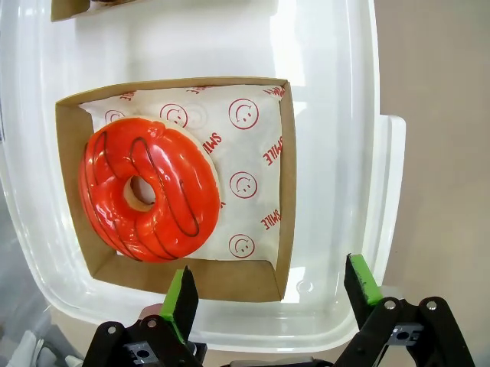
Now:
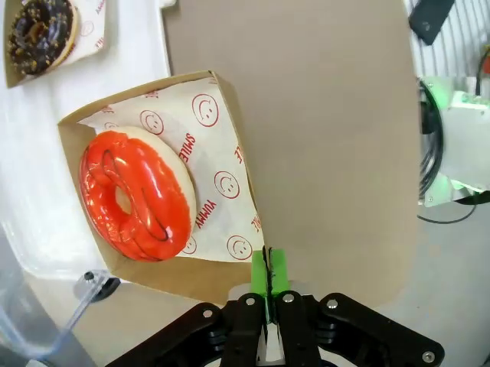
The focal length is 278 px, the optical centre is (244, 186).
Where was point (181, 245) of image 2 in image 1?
moved
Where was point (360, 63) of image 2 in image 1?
out of view
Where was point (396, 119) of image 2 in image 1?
out of view
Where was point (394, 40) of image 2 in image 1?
out of view
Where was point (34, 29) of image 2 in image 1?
out of view
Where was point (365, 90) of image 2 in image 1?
out of view
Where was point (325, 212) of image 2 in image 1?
[474, 273]
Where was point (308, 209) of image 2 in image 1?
[463, 268]
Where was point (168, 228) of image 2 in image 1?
moved
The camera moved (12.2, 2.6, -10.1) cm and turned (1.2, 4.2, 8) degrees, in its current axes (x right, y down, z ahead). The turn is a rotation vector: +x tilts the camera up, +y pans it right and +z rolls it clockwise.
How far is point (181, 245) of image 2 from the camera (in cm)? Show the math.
Match in image 1: it moved, so can't triangulate
Estimated depth ≈ 15.5 cm
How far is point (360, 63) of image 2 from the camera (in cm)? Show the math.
Match in image 1: out of view, so can't triangulate
Estimated depth ≈ 25.0 cm
